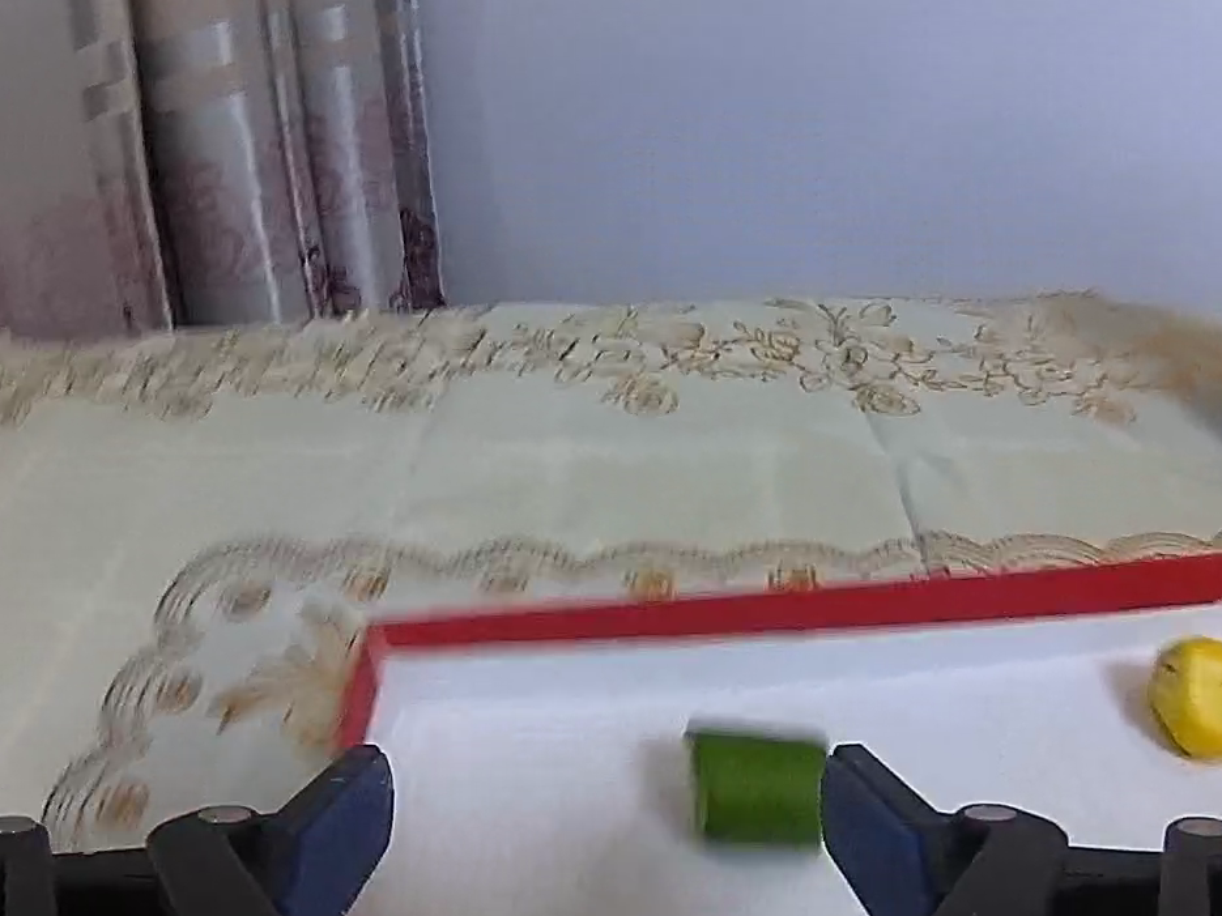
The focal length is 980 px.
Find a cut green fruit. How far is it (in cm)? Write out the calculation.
Pixel: (758, 783)
Edges: (750, 844), (757, 734)
Span in pixels = √((757 − 750)² + (844 − 734)²) = 110 px
True span ≈ 2.8 cm
Depth = focal length × true span / span in pixels = 980 × 2.8 / 110 = 24.9 cm
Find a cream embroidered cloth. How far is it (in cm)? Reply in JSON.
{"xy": [82, 588], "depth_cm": 35.8}
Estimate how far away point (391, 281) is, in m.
1.089
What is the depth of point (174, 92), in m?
0.745
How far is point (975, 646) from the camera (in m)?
0.301
